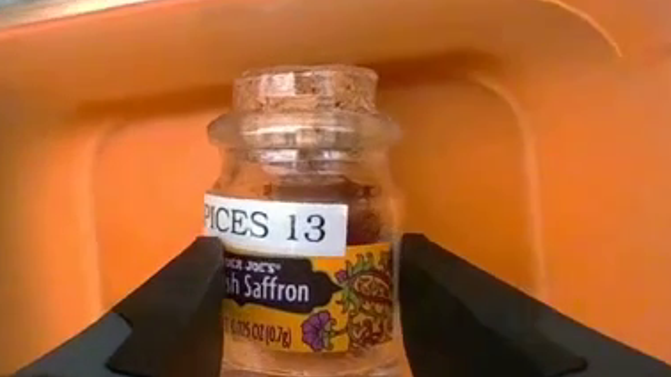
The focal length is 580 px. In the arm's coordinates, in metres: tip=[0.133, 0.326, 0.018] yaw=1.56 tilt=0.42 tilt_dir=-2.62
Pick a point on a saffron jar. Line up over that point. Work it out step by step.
Saffron jar: pixel (299, 262)
Where the gripper would land: (304, 269)
Offset right in the image ≈ 0.001 m
Offset up in the image ≈ 0.005 m
Image right, in the arm's axes = (cos(yaw), sin(yaw)) = (cos(1.56), sin(1.56)) = (0.011, 1.000)
Image up, in the arm's axes = (-sin(yaw), cos(yaw)) = (-1.000, 0.011)
Move = offset right × image right + offset up × image up = 0.001 × (0.011, 1.000) + 0.005 × (-1.000, 0.011) = (-0.005, 0.001) m
Goal = tip + move = (0.133, 0.326) + (-0.005, 0.001) = (0.128, 0.327) m
Distance to move = √((-0.005)² + 0.001²) = 0.005 m
Lined up to begin with (within 0.02 m)? 0.005 < 0.02, so yes
